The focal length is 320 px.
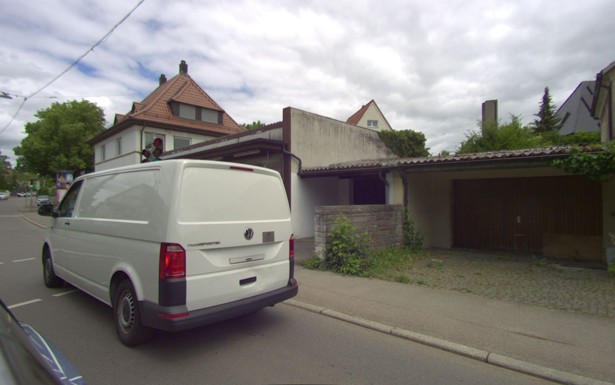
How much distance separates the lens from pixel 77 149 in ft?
118

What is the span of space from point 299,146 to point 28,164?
35.2m

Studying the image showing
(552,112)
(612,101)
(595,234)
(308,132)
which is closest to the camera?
(595,234)

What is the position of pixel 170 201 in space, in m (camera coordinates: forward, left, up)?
(2.84, 1.17, -0.09)

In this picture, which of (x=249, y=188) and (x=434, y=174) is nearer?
(x=249, y=188)

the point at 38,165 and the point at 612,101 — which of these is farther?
the point at 38,165

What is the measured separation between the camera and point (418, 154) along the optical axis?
55.7 ft

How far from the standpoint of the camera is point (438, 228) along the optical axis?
9.94 m

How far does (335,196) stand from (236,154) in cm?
828

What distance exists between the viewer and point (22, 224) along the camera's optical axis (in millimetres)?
24963

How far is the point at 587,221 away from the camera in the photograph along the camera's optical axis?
7.91 metres

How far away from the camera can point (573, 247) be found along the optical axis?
805 cm

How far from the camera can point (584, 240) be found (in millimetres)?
7944

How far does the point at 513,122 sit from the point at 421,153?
600cm

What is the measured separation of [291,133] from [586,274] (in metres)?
8.72

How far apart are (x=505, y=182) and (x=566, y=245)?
2.05 metres

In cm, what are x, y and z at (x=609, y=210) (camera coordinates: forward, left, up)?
(747, -716, -43)

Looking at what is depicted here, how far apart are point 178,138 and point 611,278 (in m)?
24.1

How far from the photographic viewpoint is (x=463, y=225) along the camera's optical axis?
32.2ft

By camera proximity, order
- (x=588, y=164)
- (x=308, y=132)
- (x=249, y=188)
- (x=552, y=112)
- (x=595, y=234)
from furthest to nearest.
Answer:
(x=552, y=112) → (x=308, y=132) → (x=595, y=234) → (x=588, y=164) → (x=249, y=188)

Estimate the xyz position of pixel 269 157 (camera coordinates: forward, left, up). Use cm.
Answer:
(1113, 116, 114)

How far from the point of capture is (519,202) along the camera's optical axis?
8.86m
